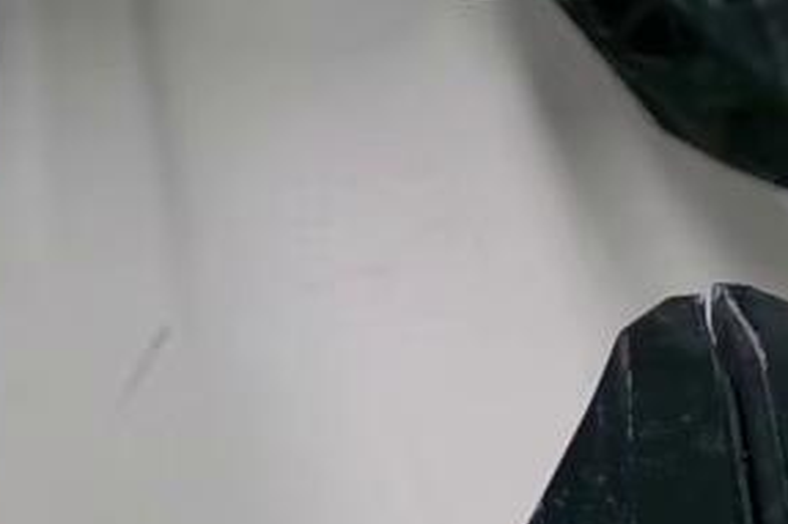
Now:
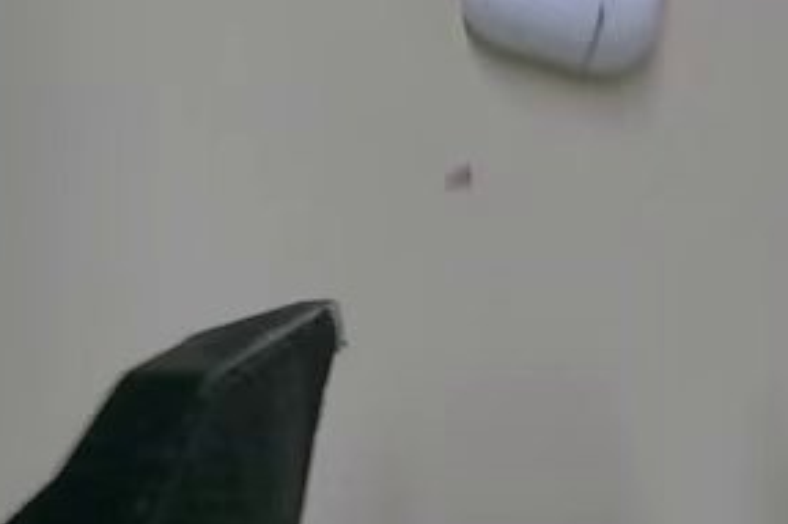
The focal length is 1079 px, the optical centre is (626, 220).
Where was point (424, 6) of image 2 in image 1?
hidden
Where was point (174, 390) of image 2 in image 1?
on the gripper
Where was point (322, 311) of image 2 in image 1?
on the gripper
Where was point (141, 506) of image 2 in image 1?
on the gripper
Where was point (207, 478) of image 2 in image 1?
on the gripper
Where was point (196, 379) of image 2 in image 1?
on the gripper
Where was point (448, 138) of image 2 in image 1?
out of view
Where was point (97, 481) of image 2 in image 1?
on the gripper
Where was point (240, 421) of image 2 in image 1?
on the gripper
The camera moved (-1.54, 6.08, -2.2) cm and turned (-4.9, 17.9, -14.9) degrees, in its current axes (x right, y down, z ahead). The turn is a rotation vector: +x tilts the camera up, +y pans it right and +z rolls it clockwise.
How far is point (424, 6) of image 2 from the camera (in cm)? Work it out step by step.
In image 1: hidden, so can't triangulate
Estimated depth ≈ 24.0 cm
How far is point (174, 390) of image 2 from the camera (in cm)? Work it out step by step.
In image 1: it moves with the camera, so can't triangulate
Estimated depth ≈ 7.4 cm
